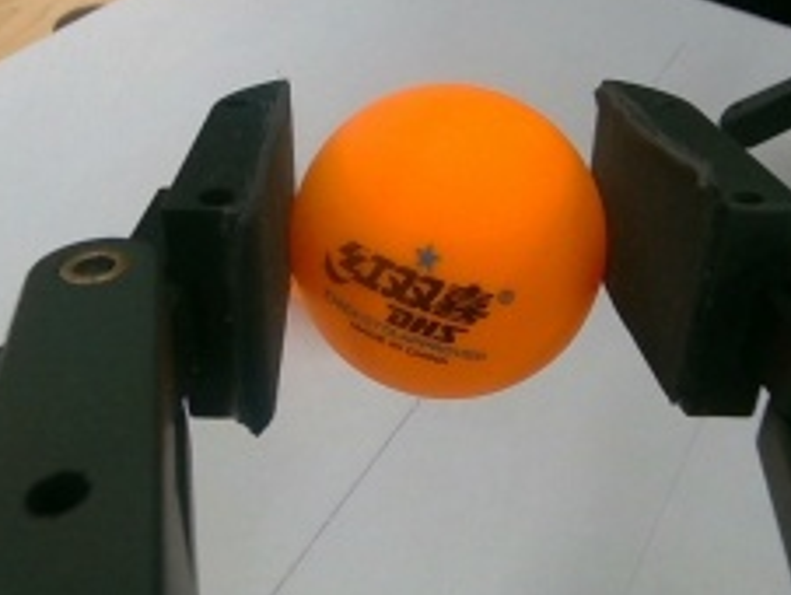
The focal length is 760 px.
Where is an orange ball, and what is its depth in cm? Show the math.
Position in the image: (449, 243)
Edges: (448, 85), (448, 397)
Apparent span = 397 - 85 = 312 px
Physical span ≈ 4.4 cm
Depth = focal length × physical span / apparent span = 760 × 4.4 / 312 = 10.7 cm
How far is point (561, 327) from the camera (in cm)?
10.6
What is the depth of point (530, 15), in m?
0.486
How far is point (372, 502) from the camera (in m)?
0.258
